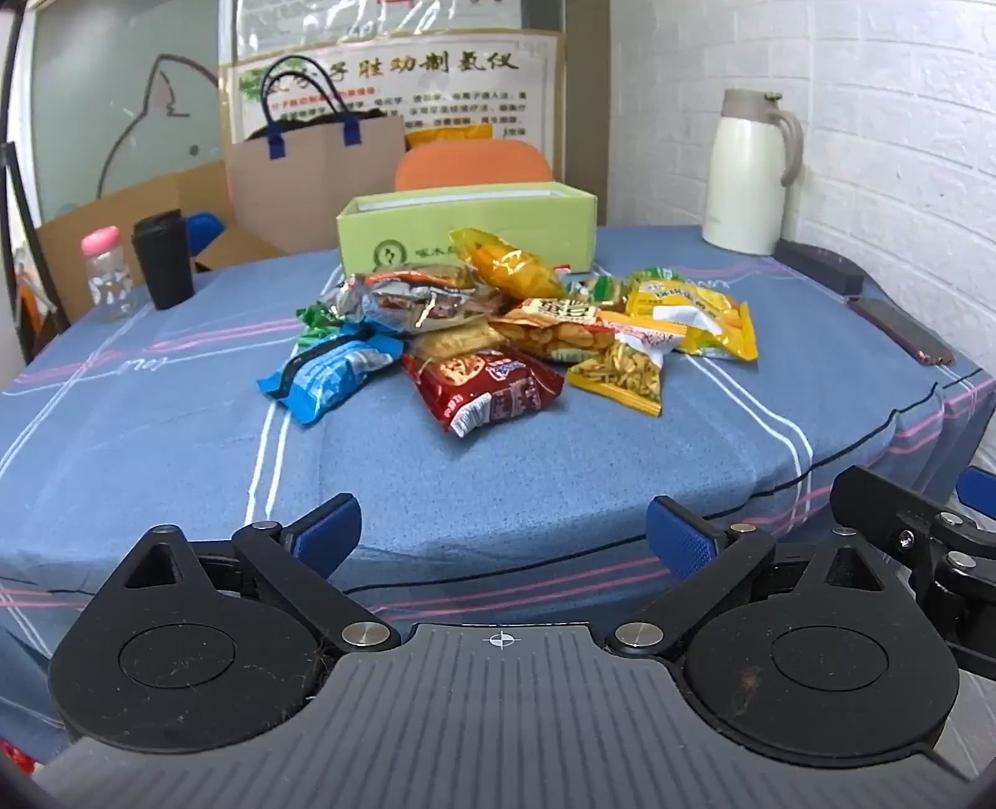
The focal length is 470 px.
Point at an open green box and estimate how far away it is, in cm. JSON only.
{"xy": [404, 225], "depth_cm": 46.1}
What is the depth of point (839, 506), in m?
0.118
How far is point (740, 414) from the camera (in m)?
0.287
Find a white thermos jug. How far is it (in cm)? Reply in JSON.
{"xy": [751, 172], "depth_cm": 57.1}
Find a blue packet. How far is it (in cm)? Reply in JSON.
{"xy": [330, 374], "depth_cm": 30.0}
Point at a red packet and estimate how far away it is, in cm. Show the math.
Position in the image: (492, 389)
Endpoints: (421, 396), (562, 389)
Size in the image = √((562 − 421)² + (396 − 389)²) = 141 px
True size ≈ 8.8 cm
Distance from the camera = focal length × true size ÷ size in the image = 470 × 8.8 ÷ 141 = 29.3 cm
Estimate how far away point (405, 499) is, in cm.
23.2
